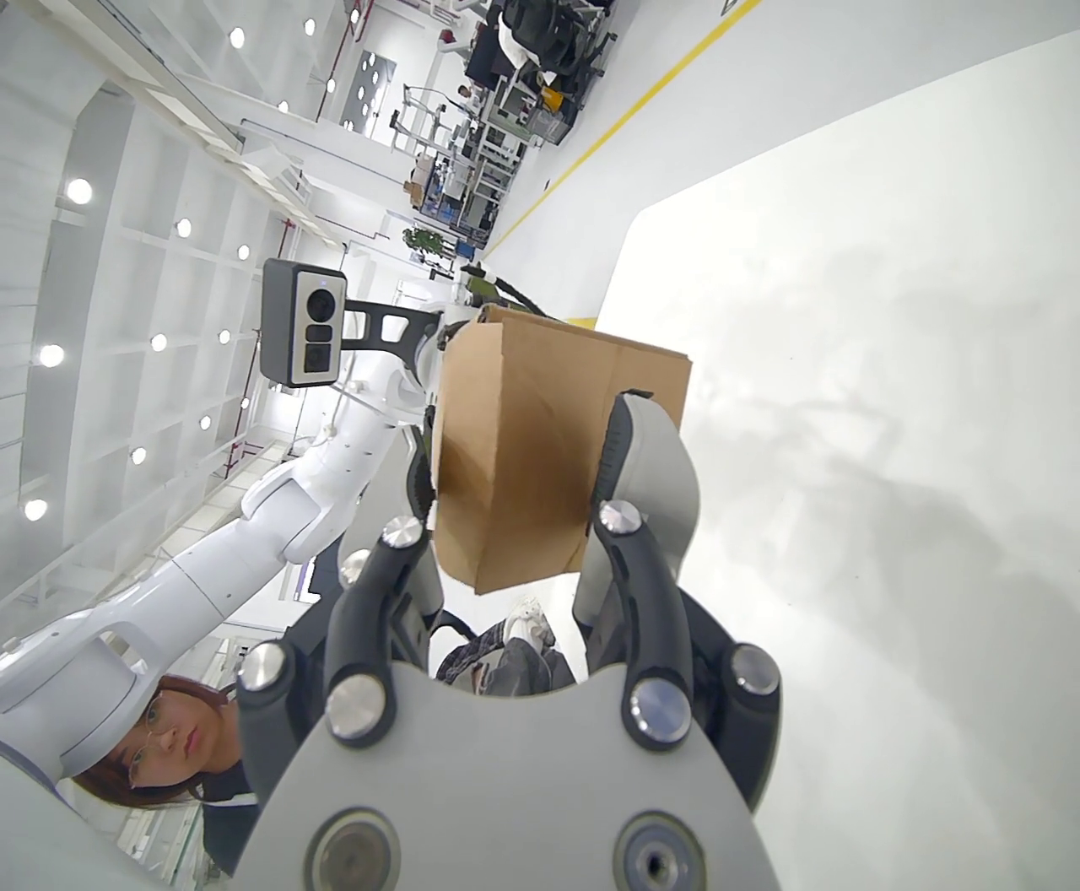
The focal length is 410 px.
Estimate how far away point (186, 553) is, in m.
0.411
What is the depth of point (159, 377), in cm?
428.3
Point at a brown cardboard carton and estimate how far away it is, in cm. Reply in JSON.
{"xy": [526, 388], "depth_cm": 11.9}
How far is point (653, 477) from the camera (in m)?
0.096
